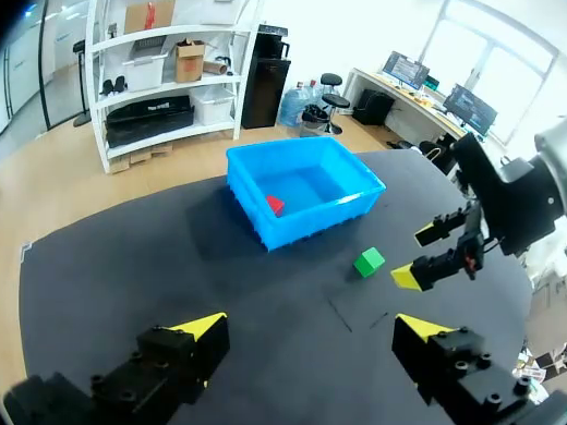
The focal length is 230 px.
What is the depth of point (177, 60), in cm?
91.4
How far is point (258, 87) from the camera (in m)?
1.596
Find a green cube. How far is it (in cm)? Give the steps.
Location: (369, 262)
Edges: (359, 271), (378, 252)
Size in the image = sqrt((378 - 359)^2 + (271 - 252)^2) = 27 px
Physical size: about 4.1 cm
Distance = focal length * physical size / size in the image = 230 * 4.1 / 27 = 34.9 cm
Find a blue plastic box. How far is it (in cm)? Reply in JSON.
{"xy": [311, 216], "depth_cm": 30.5}
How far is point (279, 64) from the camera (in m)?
1.494
